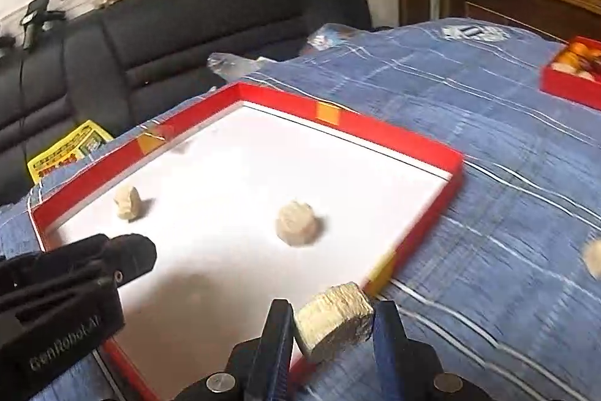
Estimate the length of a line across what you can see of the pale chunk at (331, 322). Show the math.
True size ~ 2.5 cm
Edges: (299, 344), (368, 299)
Size in pixels = sqrt((368 - 299)**2 + (344 - 299)**2) = 82 px
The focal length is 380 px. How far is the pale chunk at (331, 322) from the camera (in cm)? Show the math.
Distance = focal length * true size / size in pixels = 380 * 2.5 / 82 = 11.6 cm
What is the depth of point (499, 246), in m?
0.24
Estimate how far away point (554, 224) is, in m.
0.25
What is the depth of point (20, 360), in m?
0.07
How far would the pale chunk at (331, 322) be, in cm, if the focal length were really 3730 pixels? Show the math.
Distance = focal length * true size / size in pixels = 3730 * 2.5 / 82 = 113.7 cm
